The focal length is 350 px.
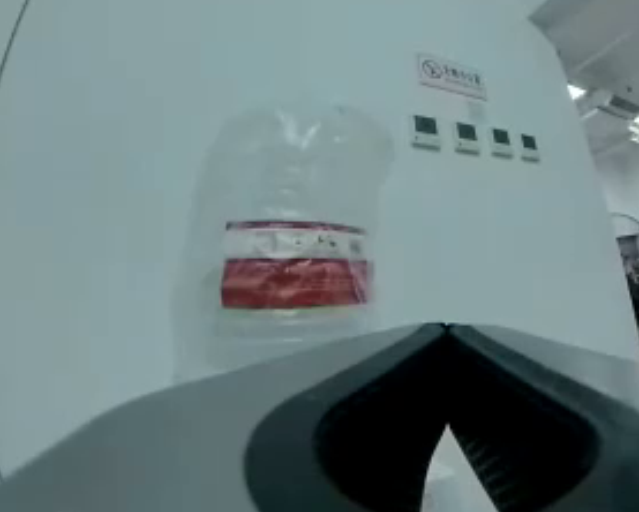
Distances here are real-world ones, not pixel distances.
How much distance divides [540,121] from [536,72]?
0.250m

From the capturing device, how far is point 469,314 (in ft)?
2.625

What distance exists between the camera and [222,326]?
45.7 centimetres

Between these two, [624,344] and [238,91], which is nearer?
[238,91]

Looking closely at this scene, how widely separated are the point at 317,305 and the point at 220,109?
474mm

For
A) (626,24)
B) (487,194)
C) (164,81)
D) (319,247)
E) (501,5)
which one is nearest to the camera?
(319,247)

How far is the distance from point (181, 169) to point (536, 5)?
5.450 feet

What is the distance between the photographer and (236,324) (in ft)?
1.453

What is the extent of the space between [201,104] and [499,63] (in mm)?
983

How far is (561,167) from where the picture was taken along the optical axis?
1.003 m

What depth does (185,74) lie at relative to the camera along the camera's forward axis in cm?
68.3

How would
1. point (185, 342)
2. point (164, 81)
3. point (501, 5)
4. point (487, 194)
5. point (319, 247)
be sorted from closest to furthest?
point (319, 247)
point (185, 342)
point (164, 81)
point (487, 194)
point (501, 5)

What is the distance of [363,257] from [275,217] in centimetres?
13.2

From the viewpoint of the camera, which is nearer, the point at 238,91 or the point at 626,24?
the point at 238,91

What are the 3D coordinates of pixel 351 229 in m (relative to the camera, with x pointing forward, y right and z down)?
(0.481, 0.042, -0.035)

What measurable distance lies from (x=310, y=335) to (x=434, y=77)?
2.650 feet

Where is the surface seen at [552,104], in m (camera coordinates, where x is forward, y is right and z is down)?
(1.047, 0.884, -0.565)

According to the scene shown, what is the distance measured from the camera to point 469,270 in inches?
32.10

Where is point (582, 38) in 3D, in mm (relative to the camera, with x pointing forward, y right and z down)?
(2487, 2734, -2298)

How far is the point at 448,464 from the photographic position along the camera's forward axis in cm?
70.0

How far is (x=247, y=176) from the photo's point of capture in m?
0.461

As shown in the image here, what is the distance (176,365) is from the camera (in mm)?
611

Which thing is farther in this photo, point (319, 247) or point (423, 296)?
point (423, 296)
